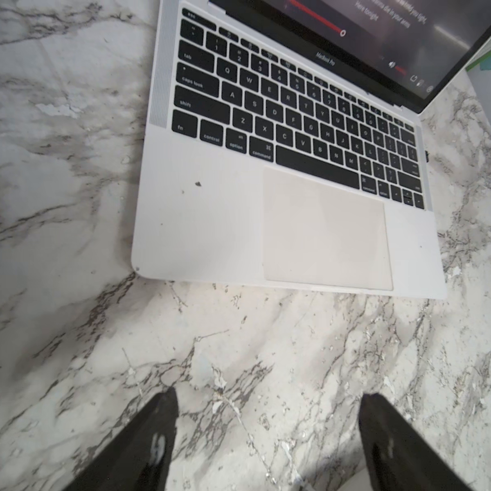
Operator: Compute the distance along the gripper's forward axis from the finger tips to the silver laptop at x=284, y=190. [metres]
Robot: 0.156
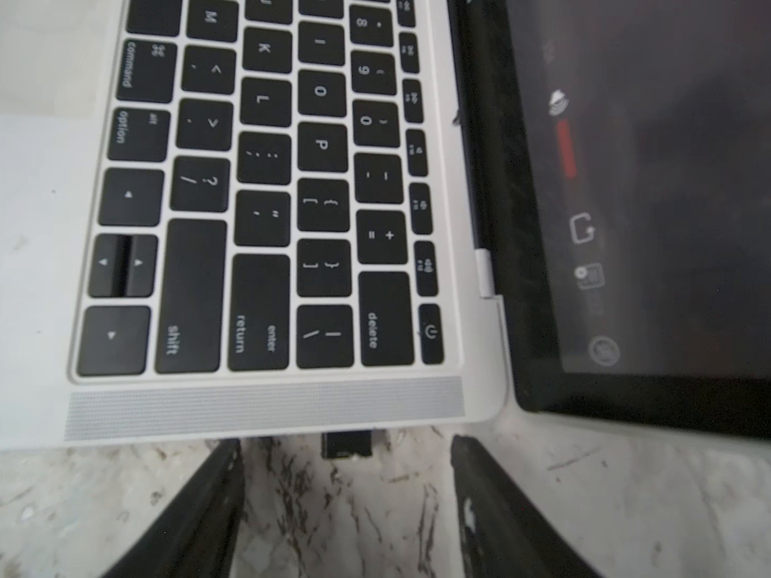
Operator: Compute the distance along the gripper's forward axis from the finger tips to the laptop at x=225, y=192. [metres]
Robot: 0.040
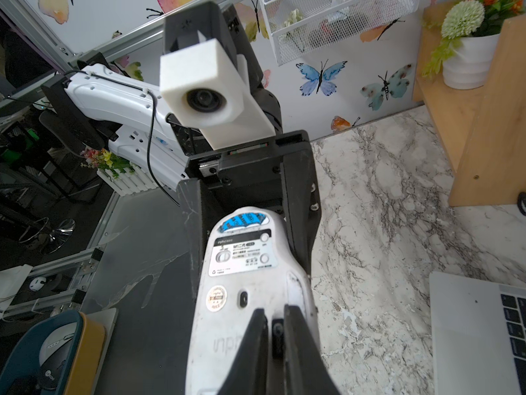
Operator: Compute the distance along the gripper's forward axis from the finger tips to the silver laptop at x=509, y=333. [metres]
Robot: 0.143
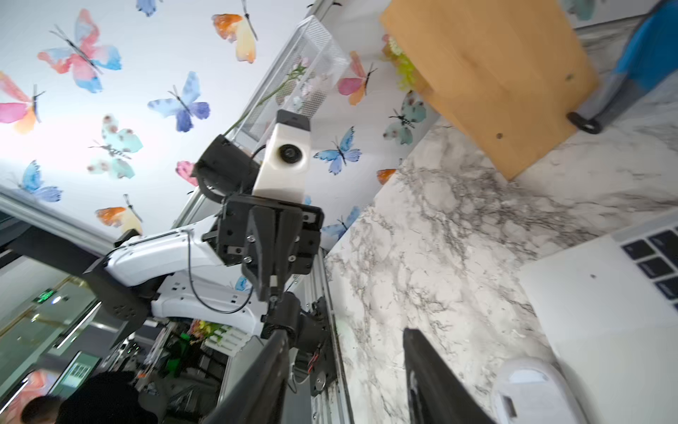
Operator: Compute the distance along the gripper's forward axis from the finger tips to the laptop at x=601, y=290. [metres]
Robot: 0.117
